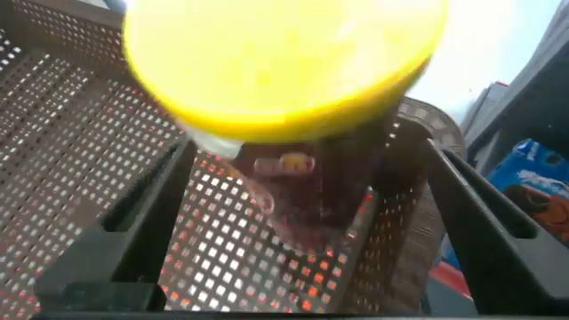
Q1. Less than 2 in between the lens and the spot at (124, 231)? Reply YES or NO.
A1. NO

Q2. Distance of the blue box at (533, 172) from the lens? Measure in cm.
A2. I'd say 45 cm.

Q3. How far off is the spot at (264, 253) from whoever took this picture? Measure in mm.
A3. 292 mm, roughly.

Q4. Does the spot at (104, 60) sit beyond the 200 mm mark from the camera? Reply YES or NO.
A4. YES

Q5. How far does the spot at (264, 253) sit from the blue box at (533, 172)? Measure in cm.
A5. Approximately 44 cm.

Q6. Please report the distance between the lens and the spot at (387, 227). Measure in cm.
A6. Close to 24 cm.

